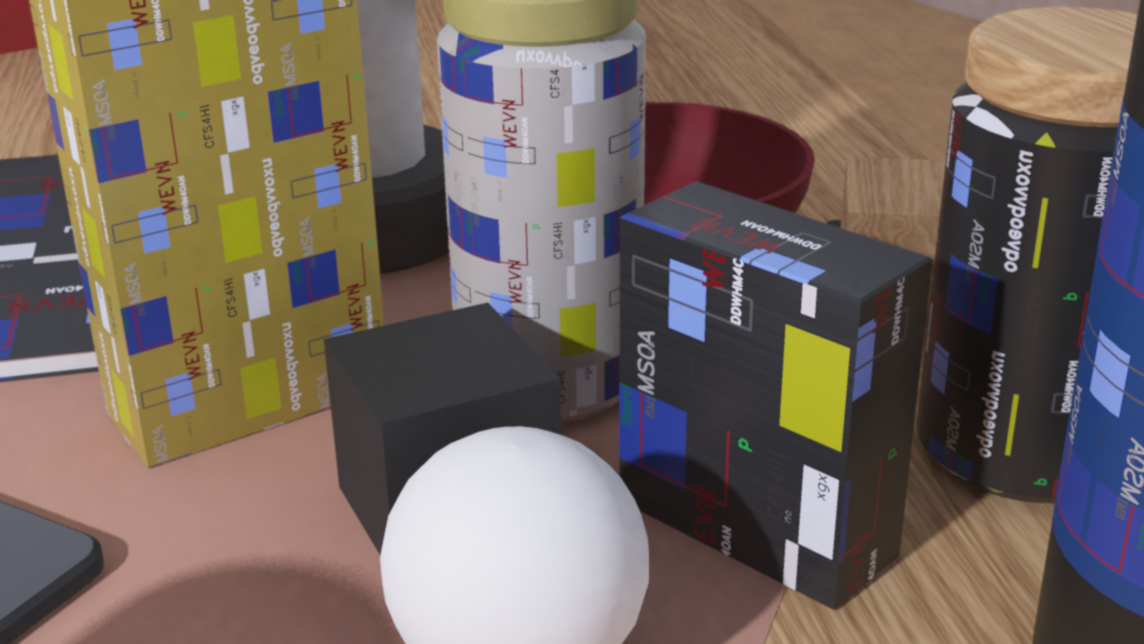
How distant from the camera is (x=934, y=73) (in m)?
2.776

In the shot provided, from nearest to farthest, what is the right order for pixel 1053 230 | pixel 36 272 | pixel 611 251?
pixel 1053 230
pixel 611 251
pixel 36 272

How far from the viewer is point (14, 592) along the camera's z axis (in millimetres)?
404

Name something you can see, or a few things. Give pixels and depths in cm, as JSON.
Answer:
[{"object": "ball", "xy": [515, 545], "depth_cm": 33.9}, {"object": "box", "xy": [770, 385], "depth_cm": 39.0}]

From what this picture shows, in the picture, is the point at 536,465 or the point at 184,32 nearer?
the point at 536,465

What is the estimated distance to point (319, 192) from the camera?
1.530 ft

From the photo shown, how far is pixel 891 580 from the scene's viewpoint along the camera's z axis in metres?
0.417

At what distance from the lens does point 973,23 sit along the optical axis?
3049mm

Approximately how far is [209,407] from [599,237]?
0.136 metres

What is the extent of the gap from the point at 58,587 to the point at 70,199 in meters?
0.122

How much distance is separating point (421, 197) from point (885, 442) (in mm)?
248

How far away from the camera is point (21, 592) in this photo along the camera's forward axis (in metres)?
0.403

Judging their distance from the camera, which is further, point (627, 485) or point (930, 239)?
point (930, 239)

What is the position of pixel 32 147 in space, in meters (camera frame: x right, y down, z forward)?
(-0.261, -0.085, 0.721)

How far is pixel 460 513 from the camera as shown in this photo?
0.344 m

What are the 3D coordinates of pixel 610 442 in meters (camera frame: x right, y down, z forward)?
(0.013, 0.039, 0.481)

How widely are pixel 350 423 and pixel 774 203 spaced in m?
0.198

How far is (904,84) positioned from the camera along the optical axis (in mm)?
2721
